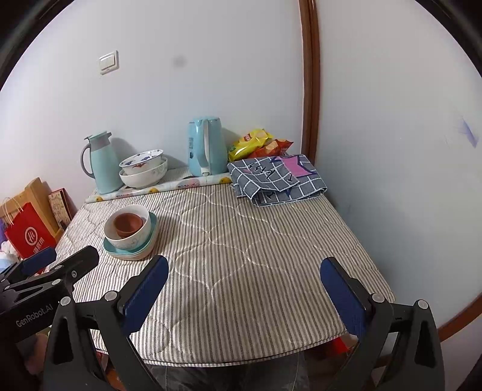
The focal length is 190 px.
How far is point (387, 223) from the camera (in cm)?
39.9
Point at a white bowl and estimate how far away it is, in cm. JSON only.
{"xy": [134, 241], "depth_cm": 33.3}
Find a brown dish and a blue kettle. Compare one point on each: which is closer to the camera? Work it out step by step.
Brown dish: pixel (128, 224), depth ≈ 37.7 cm
Blue kettle: pixel (208, 151), depth ≈ 58.1 cm
Compare the depths: 37.7 < 58.1
Answer: brown dish
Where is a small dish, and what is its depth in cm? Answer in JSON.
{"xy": [138, 163], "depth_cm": 52.5}
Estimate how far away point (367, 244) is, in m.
0.491
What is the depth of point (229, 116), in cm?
67.1
